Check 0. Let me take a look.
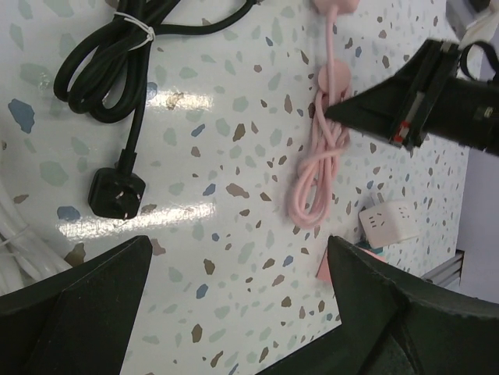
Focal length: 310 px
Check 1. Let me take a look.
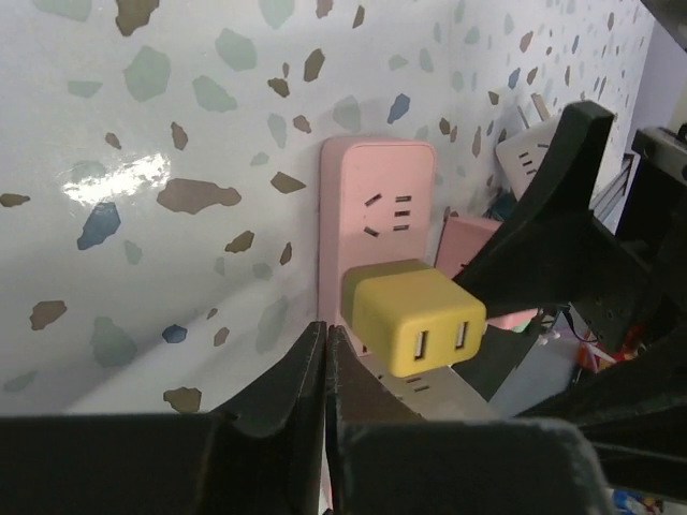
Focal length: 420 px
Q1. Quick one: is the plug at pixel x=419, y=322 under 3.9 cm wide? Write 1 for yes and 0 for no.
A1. 0

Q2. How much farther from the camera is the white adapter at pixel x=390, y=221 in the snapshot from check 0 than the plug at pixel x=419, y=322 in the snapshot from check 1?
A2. 27.5 cm

